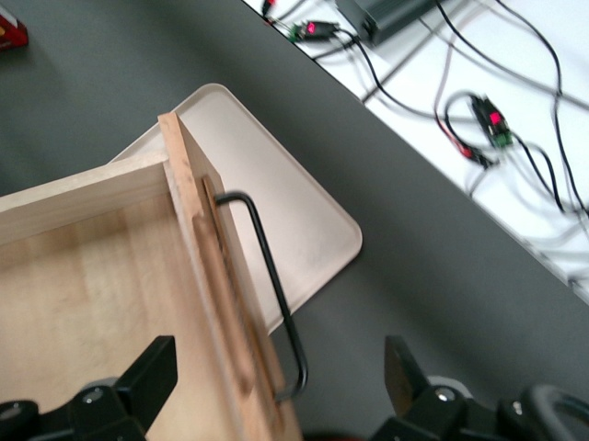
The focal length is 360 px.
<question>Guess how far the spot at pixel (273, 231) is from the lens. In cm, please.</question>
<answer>56.1 cm.</answer>
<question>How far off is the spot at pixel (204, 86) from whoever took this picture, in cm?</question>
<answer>61.6 cm.</answer>
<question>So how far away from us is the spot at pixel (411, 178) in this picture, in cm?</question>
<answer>56.9 cm.</answer>
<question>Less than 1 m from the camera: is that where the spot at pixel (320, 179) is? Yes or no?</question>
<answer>Yes.</answer>
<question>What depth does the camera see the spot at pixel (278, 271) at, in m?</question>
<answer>0.548 m.</answer>
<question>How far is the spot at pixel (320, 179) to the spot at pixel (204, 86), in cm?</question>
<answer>26.4 cm.</answer>
